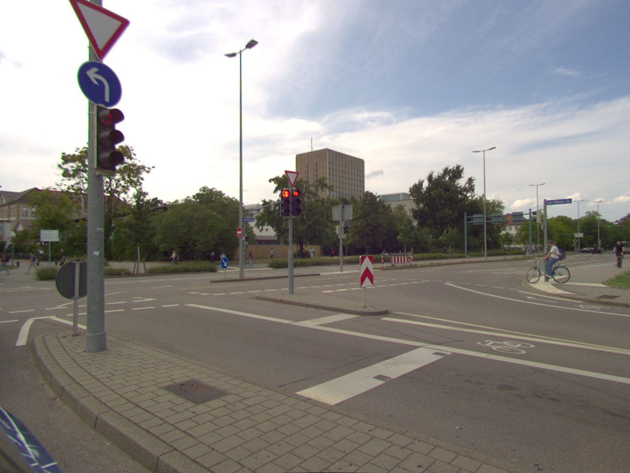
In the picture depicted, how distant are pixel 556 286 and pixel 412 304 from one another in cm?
781

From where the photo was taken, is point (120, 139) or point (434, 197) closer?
point (120, 139)

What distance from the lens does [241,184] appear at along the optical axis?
21607mm

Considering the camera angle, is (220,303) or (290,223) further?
(290,223)

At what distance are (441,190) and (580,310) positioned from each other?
71.3 m

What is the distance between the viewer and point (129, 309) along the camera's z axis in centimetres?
1027

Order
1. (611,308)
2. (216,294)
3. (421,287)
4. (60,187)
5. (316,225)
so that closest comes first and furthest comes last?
(611,308), (216,294), (421,287), (316,225), (60,187)

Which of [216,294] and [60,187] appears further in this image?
[60,187]

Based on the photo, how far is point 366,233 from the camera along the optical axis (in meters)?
66.2

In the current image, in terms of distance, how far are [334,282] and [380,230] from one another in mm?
49456

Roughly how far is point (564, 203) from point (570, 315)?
8665mm

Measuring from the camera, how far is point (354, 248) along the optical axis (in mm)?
74302

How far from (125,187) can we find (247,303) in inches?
2230

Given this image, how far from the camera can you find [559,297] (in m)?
13.1

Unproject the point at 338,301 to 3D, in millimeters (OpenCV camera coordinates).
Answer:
(650, 1735, 10836)

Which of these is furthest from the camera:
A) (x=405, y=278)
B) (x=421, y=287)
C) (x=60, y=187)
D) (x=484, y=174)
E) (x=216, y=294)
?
(x=60, y=187)

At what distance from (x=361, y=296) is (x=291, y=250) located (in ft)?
180

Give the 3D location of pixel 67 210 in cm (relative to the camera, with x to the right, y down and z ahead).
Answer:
(-3908, -398, 6364)

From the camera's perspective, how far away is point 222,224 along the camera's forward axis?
39664 millimetres

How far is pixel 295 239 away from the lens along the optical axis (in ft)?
168

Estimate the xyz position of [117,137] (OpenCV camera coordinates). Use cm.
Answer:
(-262, -127, 532)

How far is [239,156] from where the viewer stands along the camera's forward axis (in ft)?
70.5

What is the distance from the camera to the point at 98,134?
506 centimetres
